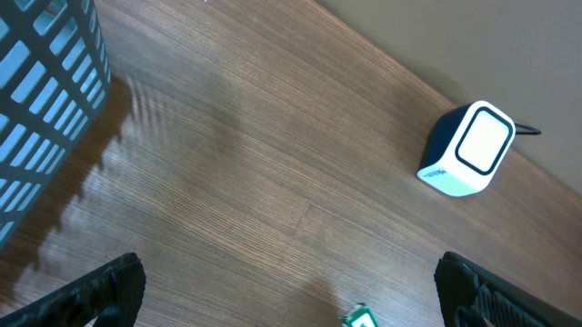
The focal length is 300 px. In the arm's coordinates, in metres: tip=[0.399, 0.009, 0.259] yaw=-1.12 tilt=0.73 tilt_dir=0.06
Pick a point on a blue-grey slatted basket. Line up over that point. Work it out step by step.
Blue-grey slatted basket: at (55, 73)
Spot straight below the gripper: (217, 237)
Error right in the picture ≈ -0.129 m
Error up in the picture ≈ 0.116 m
Picture right, in the arm's axes = (cos(yaw), sin(yaw)) = (cos(-1.12), sin(-1.12)) = (0.436, -0.900)
Picture up, in the arm's axes = (-sin(yaw), cos(yaw)) = (0.900, 0.436)
Move = error right * picture right + error up * picture up = -0.129 * (0.436, -0.900) + 0.116 * (0.900, 0.436) = (0.048, 0.167) m
Goal = tip + move = (0.399, 0.009) + (0.048, 0.167) = (0.447, 0.176) m
Length of the move = sqrt(0.048^2 + 0.167^2) = 0.174 m
Lined up already (within 0.02 m)? 0.174 >= 0.02, so no
